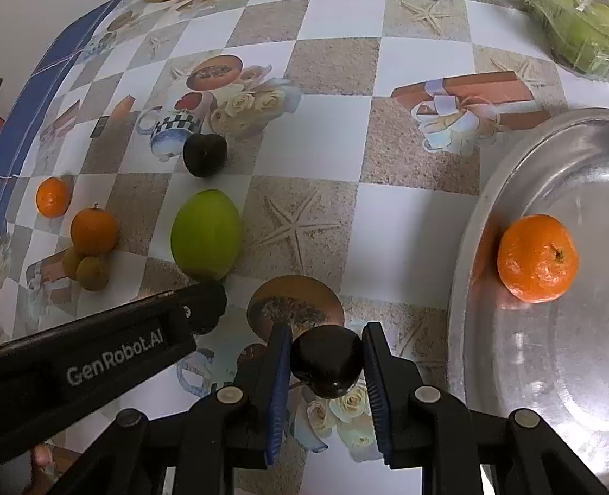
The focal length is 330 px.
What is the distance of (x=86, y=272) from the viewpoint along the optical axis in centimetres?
19.6

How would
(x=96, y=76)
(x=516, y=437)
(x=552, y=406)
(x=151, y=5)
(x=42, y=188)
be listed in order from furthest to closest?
1. (x=151, y=5)
2. (x=96, y=76)
3. (x=42, y=188)
4. (x=552, y=406)
5. (x=516, y=437)

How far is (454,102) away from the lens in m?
0.173

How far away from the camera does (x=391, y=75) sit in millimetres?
191

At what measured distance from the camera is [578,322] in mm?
124

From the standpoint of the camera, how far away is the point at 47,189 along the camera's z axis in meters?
0.232

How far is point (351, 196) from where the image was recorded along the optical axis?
0.582 ft

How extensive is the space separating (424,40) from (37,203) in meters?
0.350

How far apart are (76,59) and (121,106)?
0.253 meters

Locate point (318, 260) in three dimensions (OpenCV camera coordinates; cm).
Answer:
(0.7, 0.7, 17.4)

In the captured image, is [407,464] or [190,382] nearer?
[407,464]

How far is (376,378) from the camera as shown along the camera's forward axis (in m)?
0.087

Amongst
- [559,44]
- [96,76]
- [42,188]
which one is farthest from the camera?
[96,76]

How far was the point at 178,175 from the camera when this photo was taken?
219 mm

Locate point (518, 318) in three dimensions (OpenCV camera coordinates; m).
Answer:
(0.102, 0.035, 0.134)

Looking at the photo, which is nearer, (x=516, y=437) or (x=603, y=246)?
(x=516, y=437)

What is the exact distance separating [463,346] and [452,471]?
0.071 metres

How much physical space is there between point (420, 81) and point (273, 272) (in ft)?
0.488

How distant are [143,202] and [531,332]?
10.08 inches

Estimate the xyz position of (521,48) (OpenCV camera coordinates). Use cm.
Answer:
(15.3, -14.4, 17.0)

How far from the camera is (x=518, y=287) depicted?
0.121m

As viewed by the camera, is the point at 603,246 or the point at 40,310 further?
the point at 40,310

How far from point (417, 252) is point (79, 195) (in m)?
0.284
